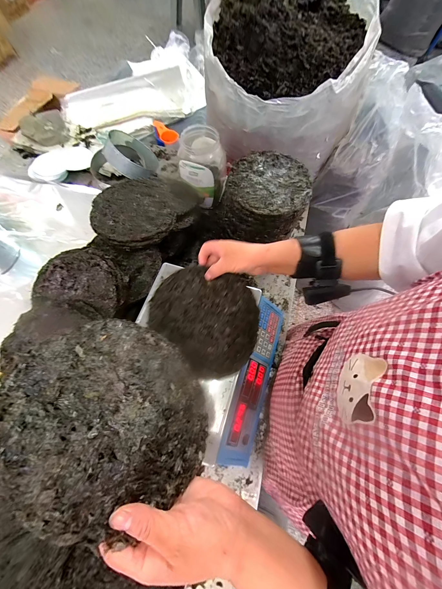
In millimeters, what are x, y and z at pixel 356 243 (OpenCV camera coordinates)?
(196, -74, 336)

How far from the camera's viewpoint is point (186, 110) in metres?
1.194

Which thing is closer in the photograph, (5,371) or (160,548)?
(160,548)

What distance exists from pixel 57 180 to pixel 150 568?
1.038 m

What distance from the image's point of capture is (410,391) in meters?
0.170

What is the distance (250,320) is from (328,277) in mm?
141

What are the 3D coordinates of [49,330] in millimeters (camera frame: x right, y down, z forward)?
(-346, 73, 471)

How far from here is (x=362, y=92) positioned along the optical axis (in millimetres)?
744

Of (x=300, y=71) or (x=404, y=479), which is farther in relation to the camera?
(x=300, y=71)

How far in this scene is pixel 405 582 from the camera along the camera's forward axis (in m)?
0.137

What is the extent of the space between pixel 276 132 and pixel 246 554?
0.858m

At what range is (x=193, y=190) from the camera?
29.97 inches

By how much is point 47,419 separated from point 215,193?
0.777 metres

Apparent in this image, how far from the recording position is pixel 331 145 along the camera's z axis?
77.1 cm

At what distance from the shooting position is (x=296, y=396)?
367mm

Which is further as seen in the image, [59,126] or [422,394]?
[59,126]

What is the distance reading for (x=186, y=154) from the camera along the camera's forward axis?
0.671m

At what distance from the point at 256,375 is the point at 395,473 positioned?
34.9cm

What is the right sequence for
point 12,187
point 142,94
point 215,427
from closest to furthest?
1. point 215,427
2. point 12,187
3. point 142,94

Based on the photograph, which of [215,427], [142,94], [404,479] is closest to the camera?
[404,479]

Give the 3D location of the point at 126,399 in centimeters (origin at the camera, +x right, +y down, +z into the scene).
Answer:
(-9.9, 11.0, 24.5)

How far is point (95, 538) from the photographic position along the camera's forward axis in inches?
6.55
